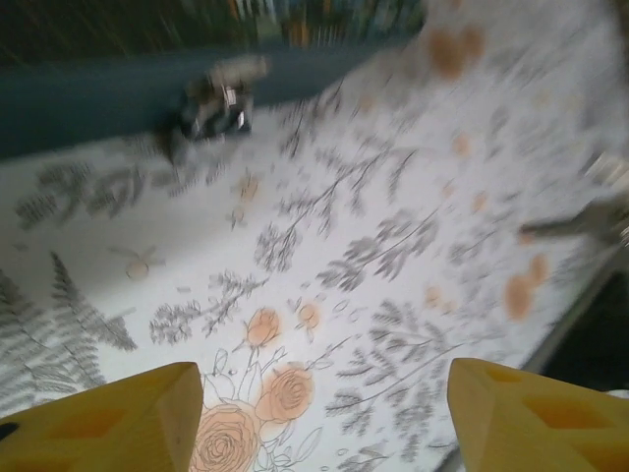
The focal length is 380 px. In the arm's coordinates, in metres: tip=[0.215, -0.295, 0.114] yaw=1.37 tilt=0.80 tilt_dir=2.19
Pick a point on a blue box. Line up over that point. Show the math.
Blue box: pixel (89, 103)
Going straight down, the gripper lands at: (201, 332)
Gap right in the picture: about -0.051 m
Gap up in the picture: about 0.074 m
Picture right, in the arm's axes = (cos(yaw), sin(yaw)) = (cos(1.37), sin(1.37)) = (0.199, 0.980)
Picture up, in the arm's axes = (-sin(yaw), cos(yaw)) = (-0.980, 0.199)
Move = gap right * picture right + gap up * picture up = -0.051 * (0.199, 0.980) + 0.074 * (-0.980, 0.199) = (-0.083, -0.035) m
New position = tip + move = (0.215, -0.295) + (-0.083, -0.035) = (0.132, -0.330) m
Length of the move = sqrt((-0.083)^2 + (-0.035)^2) = 0.090 m
Already lined up (within 0.02 m)? 0.090 >= 0.02, so no
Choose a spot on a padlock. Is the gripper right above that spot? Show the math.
Padlock: pixel (212, 108)
Going straight down, the gripper lands at: (201, 332)
Gap right in the picture: about -0.011 m (measured parallel to the ground, though from here the point appears right of the landing spot)
Gap up in the picture: about 0.086 m
Picture right, in the arm's axes = (cos(yaw), sin(yaw)) = (cos(1.37), sin(1.37)) = (0.199, 0.980)
Picture up, in the arm's axes = (-sin(yaw), cos(yaw)) = (-0.980, 0.199)
Move = gap right * picture right + gap up * picture up = -0.011 * (0.199, 0.980) + 0.086 * (-0.980, 0.199) = (-0.086, 0.006) m
New position = tip + move = (0.215, -0.295) + (-0.086, 0.006) = (0.129, -0.289) m
Length of the move = sqrt((-0.086)^2 + 0.006^2) = 0.086 m
Lined up (within 0.02 m)? 0.086 >= 0.02, so no
